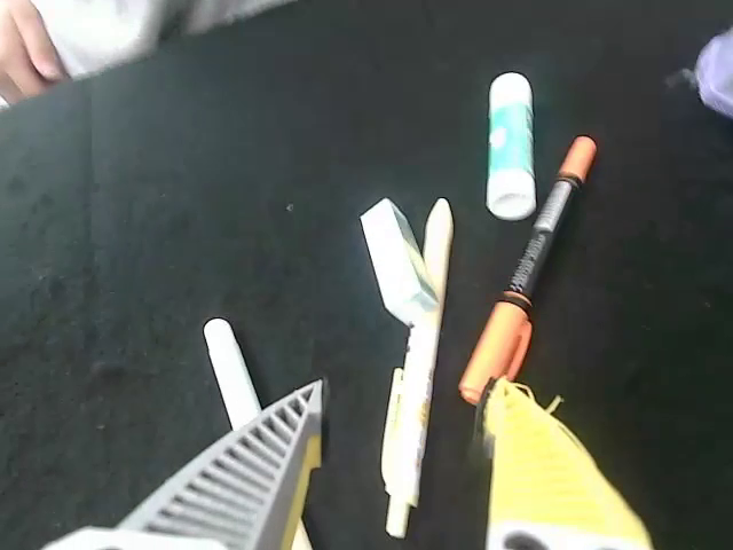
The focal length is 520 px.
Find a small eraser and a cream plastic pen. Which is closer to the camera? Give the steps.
Small eraser: pixel (406, 287), depth ≈ 21.3 cm
Cream plastic pen: pixel (408, 411), depth ≈ 19.3 cm
Depths: 19.3 < 21.3
Closer: cream plastic pen
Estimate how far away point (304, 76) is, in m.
0.329
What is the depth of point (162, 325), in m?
0.247
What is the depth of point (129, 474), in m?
0.209
